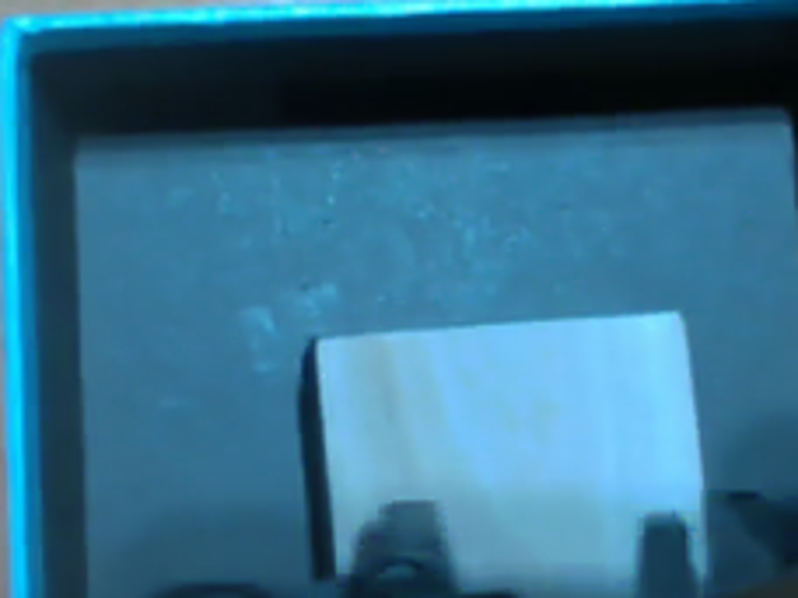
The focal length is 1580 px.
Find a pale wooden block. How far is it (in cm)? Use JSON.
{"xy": [526, 424], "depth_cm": 24.2}
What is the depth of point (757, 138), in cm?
31.1
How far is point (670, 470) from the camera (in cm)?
24.2
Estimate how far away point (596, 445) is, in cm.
24.2
